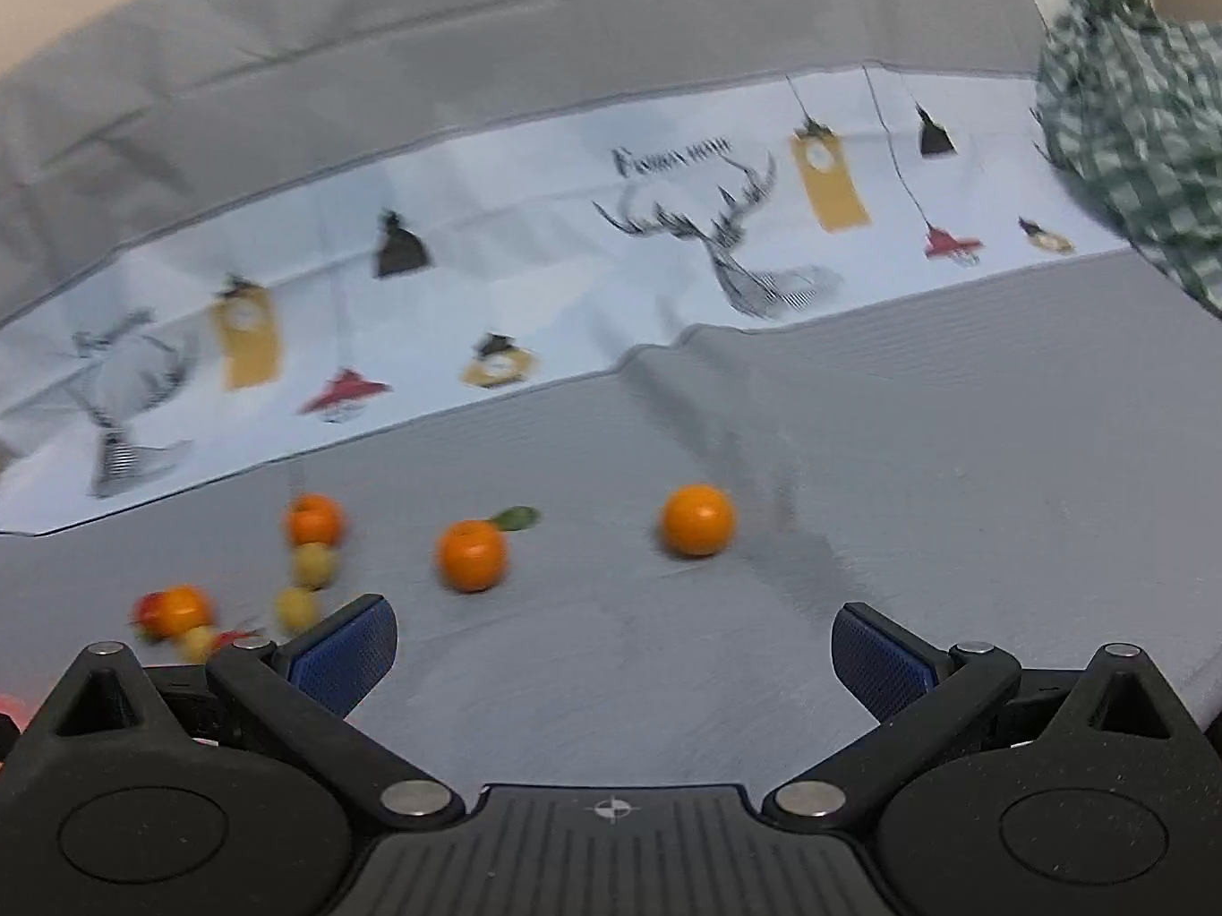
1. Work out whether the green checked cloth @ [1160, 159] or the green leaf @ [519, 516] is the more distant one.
The green checked cloth
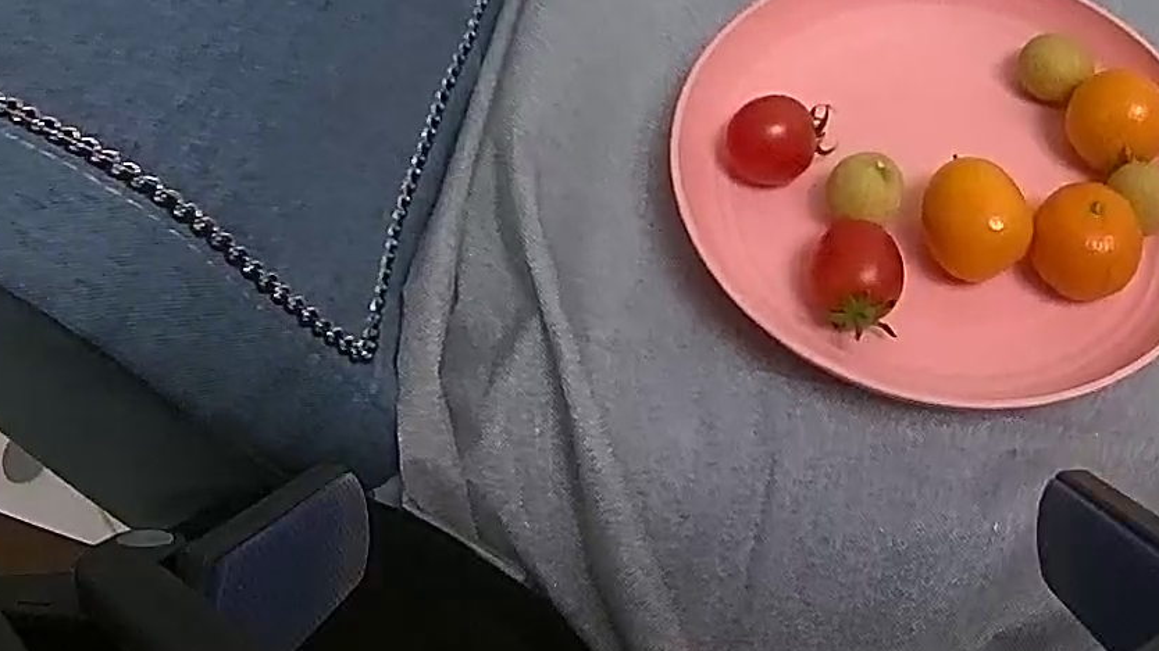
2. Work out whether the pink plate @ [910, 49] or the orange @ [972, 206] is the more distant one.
The pink plate
